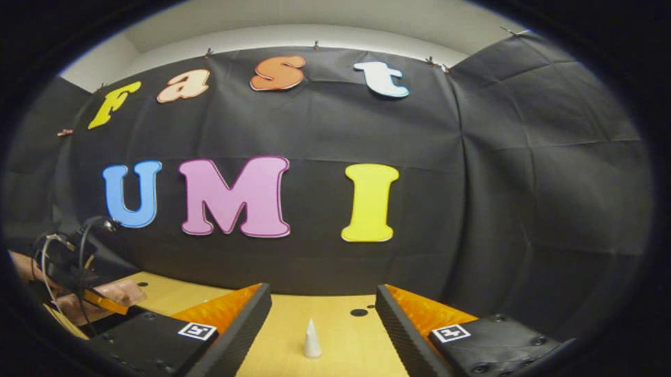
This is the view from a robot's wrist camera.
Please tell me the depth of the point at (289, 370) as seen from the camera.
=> 259 millimeters.
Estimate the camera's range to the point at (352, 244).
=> 640 millimeters.
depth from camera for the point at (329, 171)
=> 636 millimeters.
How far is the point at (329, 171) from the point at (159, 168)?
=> 645 millimeters.
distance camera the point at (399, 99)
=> 676 millimeters.
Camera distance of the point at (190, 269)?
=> 579 millimeters.
